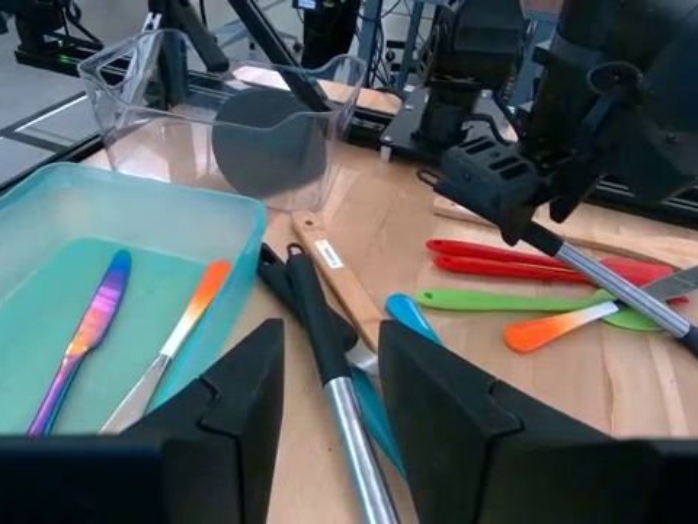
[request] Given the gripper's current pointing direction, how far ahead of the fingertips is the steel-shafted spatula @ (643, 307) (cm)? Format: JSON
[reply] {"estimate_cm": 22.8}
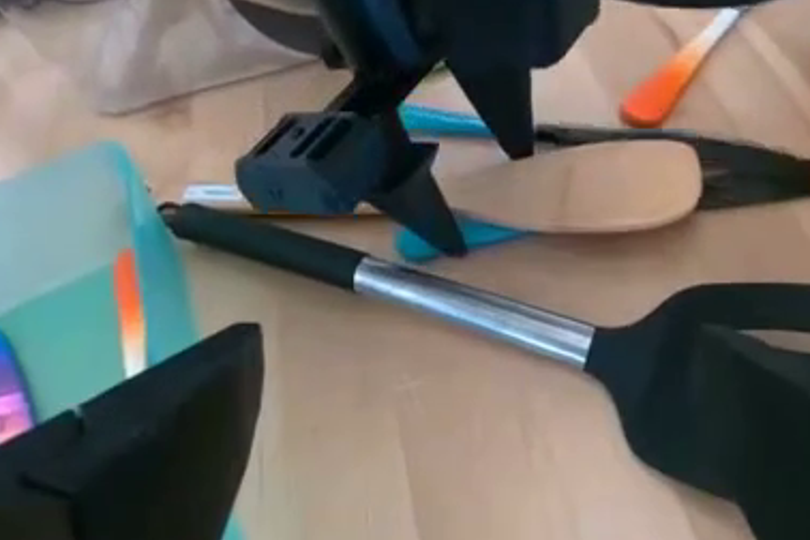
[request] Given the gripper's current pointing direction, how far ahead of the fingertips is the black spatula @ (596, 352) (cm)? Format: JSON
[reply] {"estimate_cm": 14.3}
